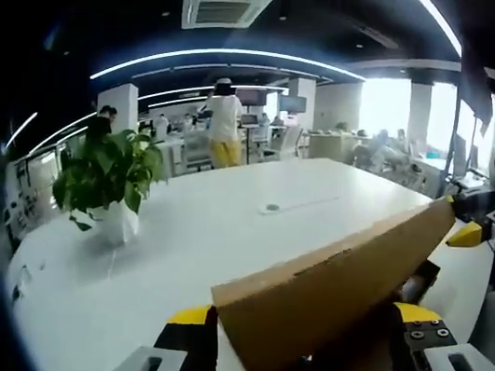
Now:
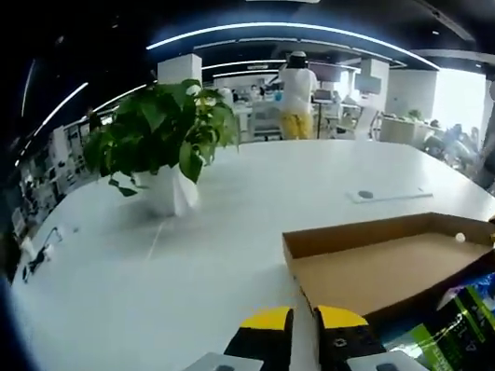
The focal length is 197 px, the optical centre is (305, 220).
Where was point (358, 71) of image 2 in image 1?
[285, 91]
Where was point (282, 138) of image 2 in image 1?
[213, 167]
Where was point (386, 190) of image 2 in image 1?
[294, 201]
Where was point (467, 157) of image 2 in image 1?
[395, 158]
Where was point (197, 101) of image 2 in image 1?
[134, 145]
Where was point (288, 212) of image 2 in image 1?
[209, 230]
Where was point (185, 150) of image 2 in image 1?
[128, 187]
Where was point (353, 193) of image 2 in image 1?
[262, 207]
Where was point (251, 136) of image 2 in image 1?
[184, 168]
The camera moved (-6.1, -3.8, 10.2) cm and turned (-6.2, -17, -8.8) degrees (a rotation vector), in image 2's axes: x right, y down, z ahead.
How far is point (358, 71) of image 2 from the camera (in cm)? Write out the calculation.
Same point in image 1: (285, 91)
Lens distortion: too large to triangulate
Depth ≈ 485.4 cm
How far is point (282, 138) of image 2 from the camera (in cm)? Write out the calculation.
Same point in image 1: (213, 167)
Lens distortion: too large to triangulate
Depth ≈ 283.8 cm
